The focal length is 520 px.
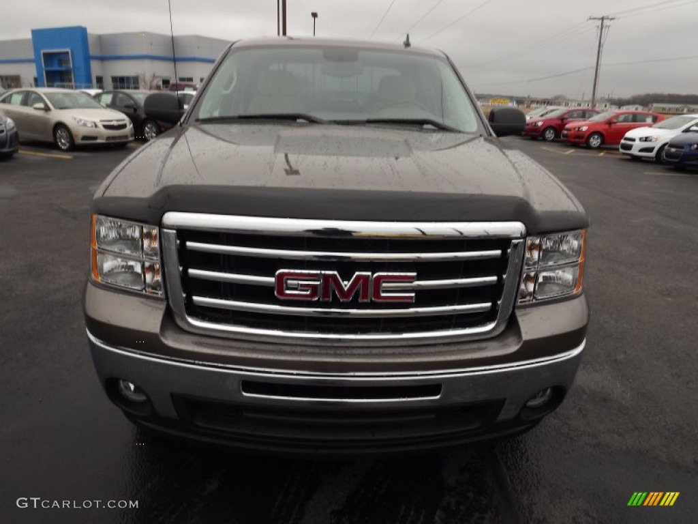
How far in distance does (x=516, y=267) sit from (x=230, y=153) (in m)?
1.20

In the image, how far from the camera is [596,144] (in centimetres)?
2184

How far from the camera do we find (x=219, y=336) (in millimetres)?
1808

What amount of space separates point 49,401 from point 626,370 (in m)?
3.45

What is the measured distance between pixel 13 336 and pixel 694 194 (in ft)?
39.9

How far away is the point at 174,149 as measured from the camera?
89.1 inches

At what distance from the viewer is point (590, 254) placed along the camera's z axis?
596cm

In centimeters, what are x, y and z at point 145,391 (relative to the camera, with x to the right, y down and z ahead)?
(-72, 46, 184)

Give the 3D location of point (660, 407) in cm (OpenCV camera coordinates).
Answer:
(177, 83, 294)

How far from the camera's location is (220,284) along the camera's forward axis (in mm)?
1832

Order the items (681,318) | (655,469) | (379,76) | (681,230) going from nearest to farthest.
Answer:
1. (655,469)
2. (379,76)
3. (681,318)
4. (681,230)

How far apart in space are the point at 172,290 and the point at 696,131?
704 inches

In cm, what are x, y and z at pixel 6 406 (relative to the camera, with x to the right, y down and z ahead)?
(-180, 76, 271)

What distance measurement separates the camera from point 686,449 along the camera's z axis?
2586 millimetres

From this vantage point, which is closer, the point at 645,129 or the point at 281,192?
the point at 281,192

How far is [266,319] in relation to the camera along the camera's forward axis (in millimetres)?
1846

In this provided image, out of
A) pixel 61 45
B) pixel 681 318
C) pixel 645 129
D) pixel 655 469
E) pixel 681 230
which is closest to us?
pixel 655 469

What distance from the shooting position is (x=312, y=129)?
8.71ft

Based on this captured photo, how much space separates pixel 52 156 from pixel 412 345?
13666 millimetres

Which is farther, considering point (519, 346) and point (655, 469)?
point (655, 469)

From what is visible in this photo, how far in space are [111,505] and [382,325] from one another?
136cm

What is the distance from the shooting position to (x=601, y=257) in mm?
5875
